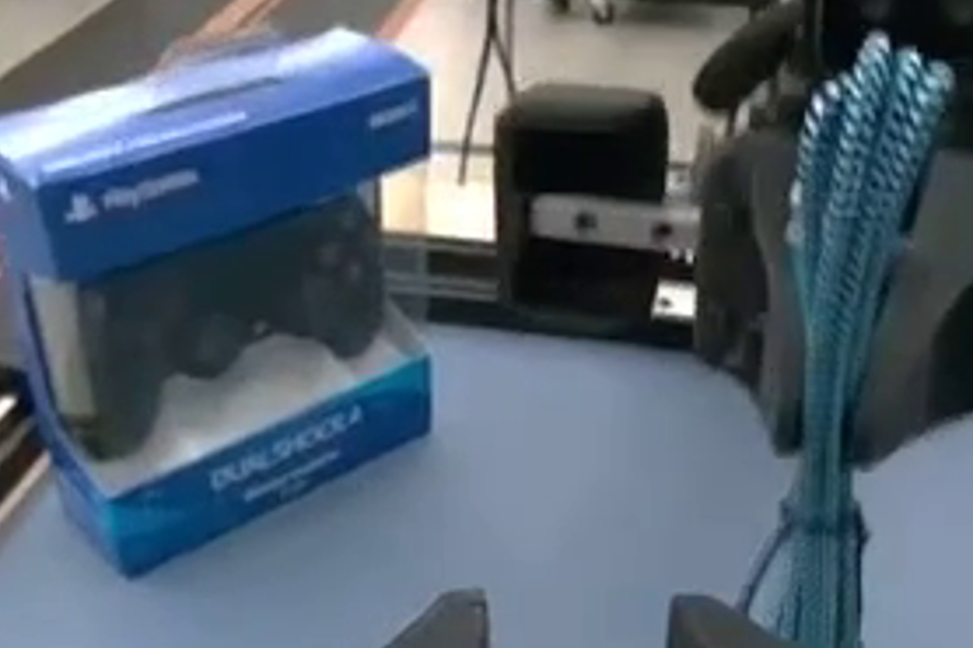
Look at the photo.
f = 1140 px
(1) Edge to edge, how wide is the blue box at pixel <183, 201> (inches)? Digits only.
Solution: 6.7
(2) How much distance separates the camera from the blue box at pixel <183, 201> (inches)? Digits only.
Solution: 18.1
